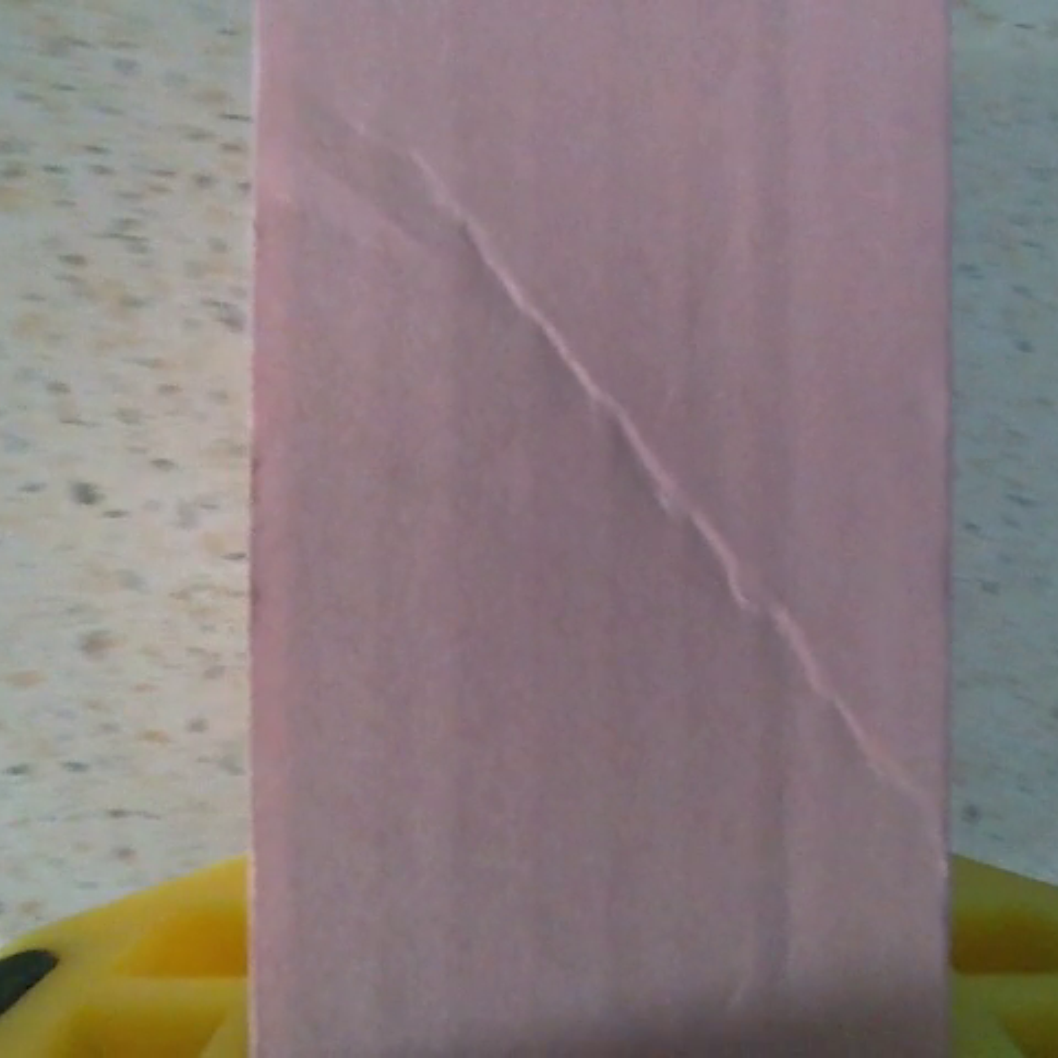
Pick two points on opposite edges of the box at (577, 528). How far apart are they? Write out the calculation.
True size ≈ 3.9 cm
Edges: (252, 528), (946, 528)
Size in the image = 946 − 252 = 694 px
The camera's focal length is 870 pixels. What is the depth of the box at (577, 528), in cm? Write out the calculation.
Distance from the camera = focal length × true size / size in the image = 870 × 3.9 / 694 = 4.9 cm
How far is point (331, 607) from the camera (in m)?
0.047
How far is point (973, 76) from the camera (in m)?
0.181
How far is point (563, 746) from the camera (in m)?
0.048
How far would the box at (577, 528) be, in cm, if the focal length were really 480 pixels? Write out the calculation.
Distance from the camera = focal length × true size / size in the image = 480 × 3.9 / 694 = 2.7 cm
